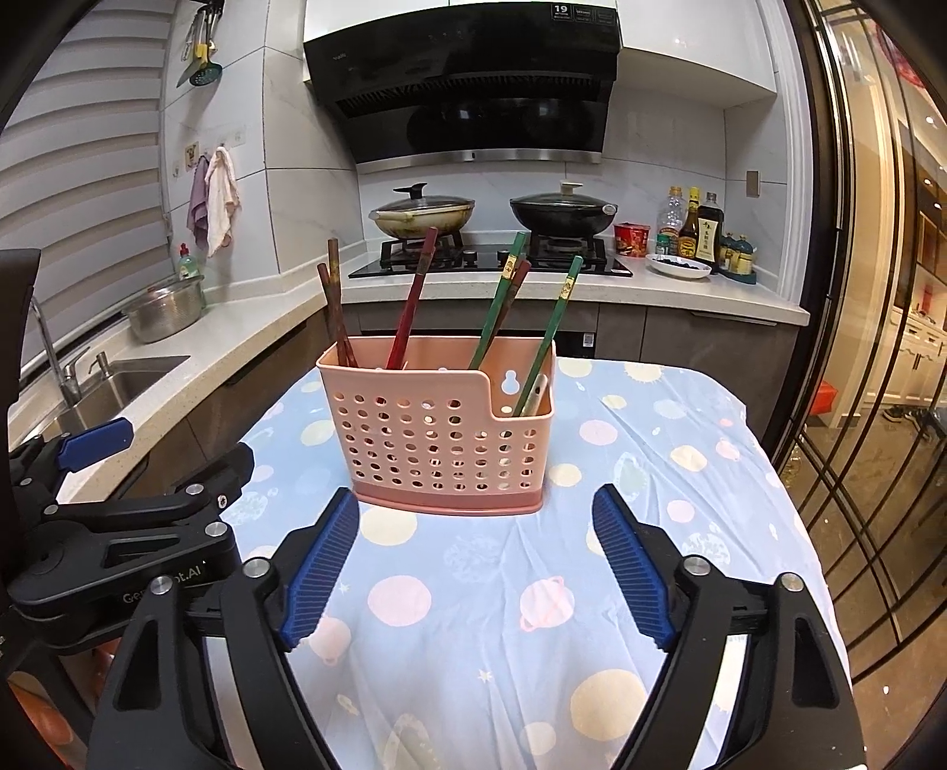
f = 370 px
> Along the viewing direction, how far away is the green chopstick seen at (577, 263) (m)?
0.280 metres
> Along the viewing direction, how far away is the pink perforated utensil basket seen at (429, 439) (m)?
0.287 metres
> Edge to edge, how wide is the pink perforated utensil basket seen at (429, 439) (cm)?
17.9 centimetres
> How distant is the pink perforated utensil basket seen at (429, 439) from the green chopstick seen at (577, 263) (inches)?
7.4 inches
